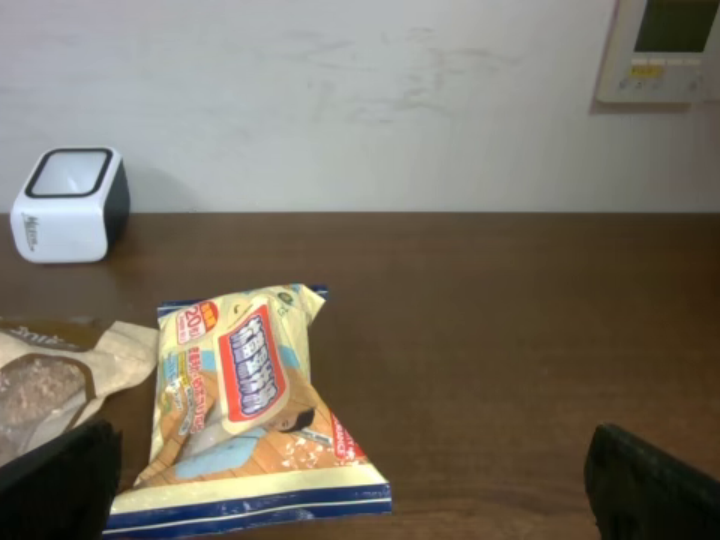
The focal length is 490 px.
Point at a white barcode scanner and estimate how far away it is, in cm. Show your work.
Pixel: (71, 209)
Edge pixels: (14, 204), (129, 204)
Span in pixels = 129 - 14 = 115 px
Physical span ≈ 11.5 cm
Depth = focal length · physical span / span in pixels = 490 · 11.5 / 115 = 49.0 cm
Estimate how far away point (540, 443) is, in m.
0.309
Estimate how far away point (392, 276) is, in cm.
49.0
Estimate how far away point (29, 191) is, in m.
0.490
